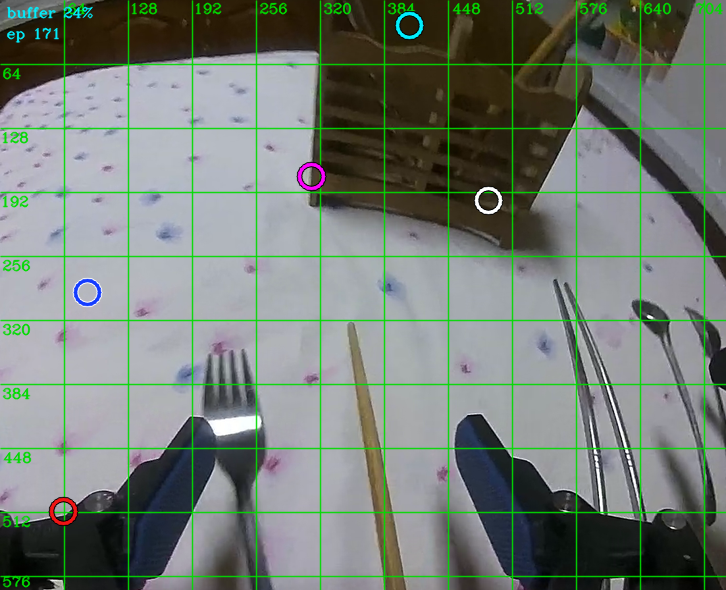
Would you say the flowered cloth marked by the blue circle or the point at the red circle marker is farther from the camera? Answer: The flowered cloth marked by the blue circle.
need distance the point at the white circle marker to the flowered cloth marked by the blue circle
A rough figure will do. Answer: About 0.24 m.
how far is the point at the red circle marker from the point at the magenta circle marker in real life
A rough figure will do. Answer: About 0.23 m.
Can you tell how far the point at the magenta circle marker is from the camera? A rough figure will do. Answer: About 0.25 m.
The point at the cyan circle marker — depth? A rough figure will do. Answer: About 0.22 m.
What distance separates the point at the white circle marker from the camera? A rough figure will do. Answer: About 0.25 m.
